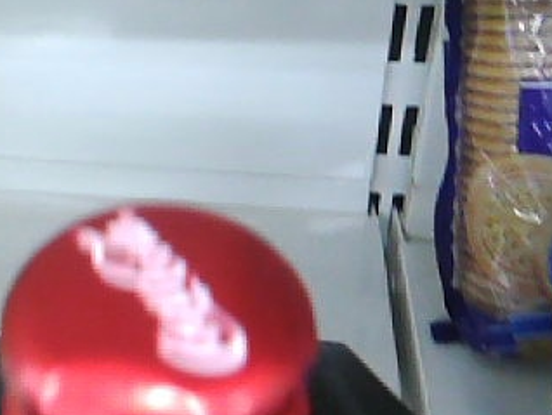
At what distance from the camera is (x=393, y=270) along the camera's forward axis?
413mm

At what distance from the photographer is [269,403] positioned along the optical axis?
0.240ft

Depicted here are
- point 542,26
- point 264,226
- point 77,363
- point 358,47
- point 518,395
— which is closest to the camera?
point 77,363

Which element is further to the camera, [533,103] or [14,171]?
[14,171]

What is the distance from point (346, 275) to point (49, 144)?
16.6 centimetres

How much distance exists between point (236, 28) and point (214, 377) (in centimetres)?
34.2

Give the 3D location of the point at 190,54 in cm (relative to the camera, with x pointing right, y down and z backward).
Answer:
(-4.1, -7.3, -40.7)

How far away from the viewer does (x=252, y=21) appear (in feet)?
1.303

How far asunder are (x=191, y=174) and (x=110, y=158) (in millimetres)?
43

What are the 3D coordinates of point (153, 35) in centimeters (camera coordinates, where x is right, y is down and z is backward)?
(-5.8, -8.2, -40.2)

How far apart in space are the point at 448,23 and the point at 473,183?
0.202 ft

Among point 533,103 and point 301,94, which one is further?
point 301,94

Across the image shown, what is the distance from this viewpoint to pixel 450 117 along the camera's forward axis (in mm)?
343

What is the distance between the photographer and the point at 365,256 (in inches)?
16.40

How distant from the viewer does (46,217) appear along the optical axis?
0.430m

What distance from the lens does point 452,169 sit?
0.346 meters

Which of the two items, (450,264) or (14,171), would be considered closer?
(450,264)

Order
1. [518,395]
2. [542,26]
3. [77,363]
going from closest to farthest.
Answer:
1. [77,363]
2. [542,26]
3. [518,395]

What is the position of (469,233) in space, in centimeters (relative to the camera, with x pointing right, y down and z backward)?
(7.4, 1.0, -34.5)

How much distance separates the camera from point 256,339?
7.5cm

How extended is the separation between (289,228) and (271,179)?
0.027 m

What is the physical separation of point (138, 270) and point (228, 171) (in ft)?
1.190

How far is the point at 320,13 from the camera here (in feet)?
1.291
